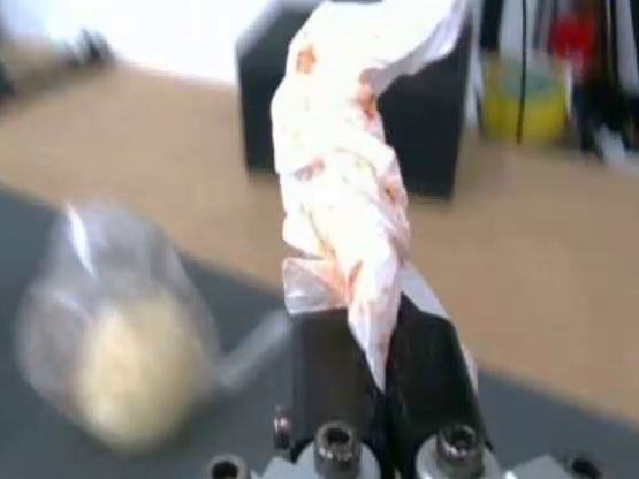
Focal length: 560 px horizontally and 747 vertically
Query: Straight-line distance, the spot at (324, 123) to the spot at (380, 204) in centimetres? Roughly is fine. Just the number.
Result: 2
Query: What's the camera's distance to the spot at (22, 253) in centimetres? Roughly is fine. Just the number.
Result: 47
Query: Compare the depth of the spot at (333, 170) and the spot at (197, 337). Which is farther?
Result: spot at (197, 337)
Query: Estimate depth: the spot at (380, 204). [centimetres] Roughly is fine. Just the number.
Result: 13
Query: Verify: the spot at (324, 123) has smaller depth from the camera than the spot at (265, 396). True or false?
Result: True
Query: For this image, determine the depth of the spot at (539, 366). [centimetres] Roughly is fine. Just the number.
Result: 38
